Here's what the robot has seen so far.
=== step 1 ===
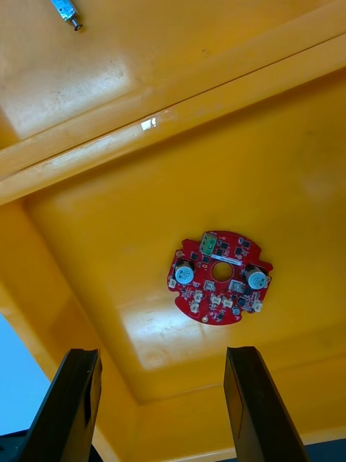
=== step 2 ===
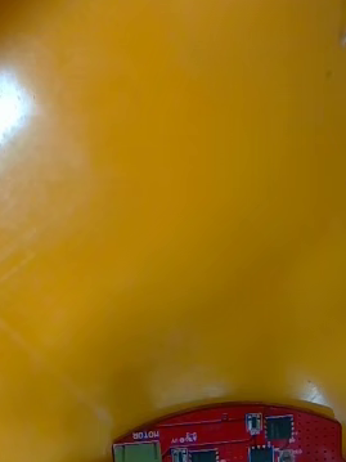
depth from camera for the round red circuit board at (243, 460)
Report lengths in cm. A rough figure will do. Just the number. 11
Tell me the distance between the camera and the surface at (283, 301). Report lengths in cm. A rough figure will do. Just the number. 11
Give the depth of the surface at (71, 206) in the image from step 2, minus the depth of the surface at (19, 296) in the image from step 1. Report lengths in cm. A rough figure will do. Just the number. -12
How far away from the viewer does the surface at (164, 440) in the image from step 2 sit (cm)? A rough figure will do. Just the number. 11
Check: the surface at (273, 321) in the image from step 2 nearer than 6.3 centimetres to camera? No
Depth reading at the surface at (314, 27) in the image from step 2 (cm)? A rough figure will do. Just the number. 9
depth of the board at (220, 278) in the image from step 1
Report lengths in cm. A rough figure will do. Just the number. 26
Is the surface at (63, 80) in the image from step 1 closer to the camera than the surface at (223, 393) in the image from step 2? No
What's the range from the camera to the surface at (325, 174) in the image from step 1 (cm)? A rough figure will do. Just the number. 23
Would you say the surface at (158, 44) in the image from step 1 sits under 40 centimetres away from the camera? Yes
